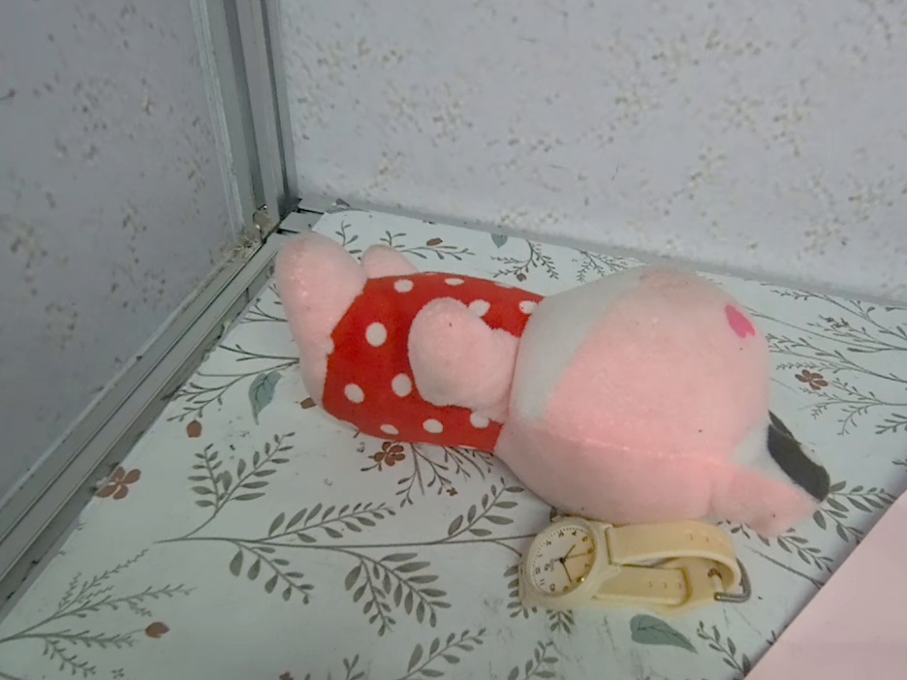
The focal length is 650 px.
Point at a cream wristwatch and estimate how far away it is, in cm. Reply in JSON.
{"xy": [617, 566], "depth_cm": 21.9}
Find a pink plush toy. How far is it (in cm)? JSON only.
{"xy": [548, 395], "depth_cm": 20.2}
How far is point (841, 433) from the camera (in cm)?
31.2
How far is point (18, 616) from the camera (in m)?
0.220
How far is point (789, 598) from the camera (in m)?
0.246
